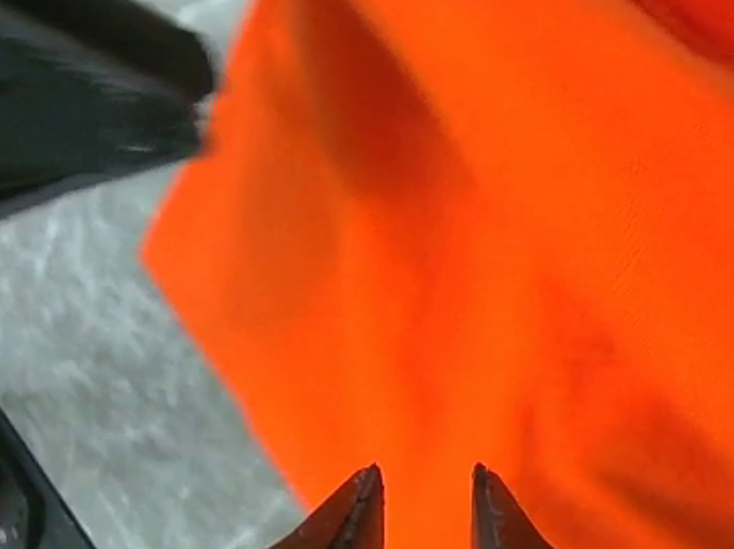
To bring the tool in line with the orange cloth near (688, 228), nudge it right.
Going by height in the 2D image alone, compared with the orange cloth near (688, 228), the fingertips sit lower.
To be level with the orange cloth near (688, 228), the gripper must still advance 1.7 centimeters.
